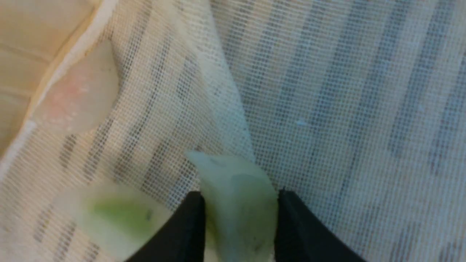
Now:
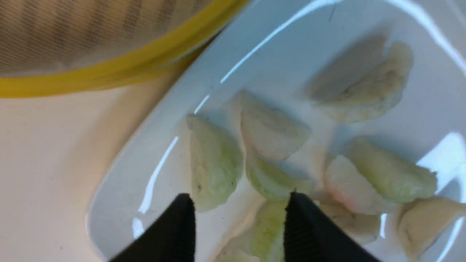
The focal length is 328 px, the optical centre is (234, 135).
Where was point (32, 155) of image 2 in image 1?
out of view
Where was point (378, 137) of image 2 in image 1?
out of view
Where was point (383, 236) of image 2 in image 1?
out of view
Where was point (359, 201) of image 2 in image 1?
out of view
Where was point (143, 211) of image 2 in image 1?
out of view
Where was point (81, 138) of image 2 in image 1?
out of view
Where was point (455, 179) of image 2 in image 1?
out of view
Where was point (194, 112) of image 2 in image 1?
out of view
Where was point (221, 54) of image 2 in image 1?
out of view
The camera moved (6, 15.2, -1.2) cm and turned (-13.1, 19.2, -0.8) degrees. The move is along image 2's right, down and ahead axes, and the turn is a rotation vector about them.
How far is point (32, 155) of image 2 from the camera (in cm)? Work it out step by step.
In image 1: out of view, so can't triangulate
Depth by eye ~ 18.6 cm
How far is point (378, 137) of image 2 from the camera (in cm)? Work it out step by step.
In image 1: out of view, so can't triangulate
Depth by eye ~ 19.7 cm
